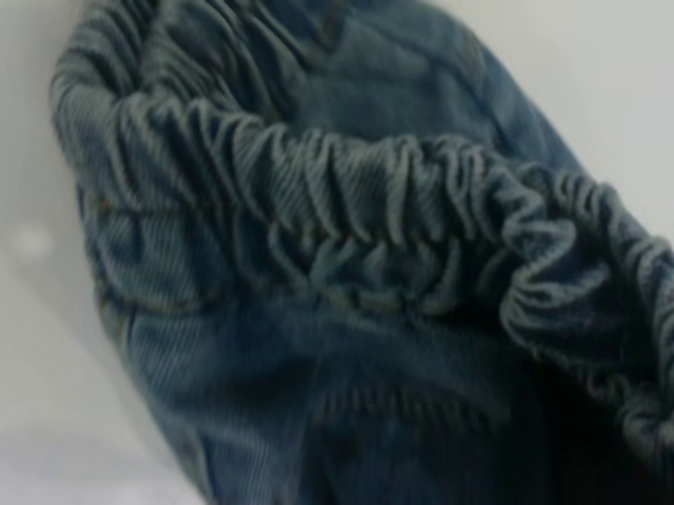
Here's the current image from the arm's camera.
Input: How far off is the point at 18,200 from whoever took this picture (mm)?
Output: 246 millimetres
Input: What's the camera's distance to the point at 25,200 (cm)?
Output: 24.7 centimetres
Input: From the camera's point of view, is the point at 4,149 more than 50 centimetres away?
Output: no
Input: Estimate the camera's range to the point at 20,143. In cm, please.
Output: 24.6 centimetres
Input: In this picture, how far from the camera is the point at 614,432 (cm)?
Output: 10.8 centimetres
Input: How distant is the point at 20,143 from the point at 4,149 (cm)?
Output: 0.6 centimetres
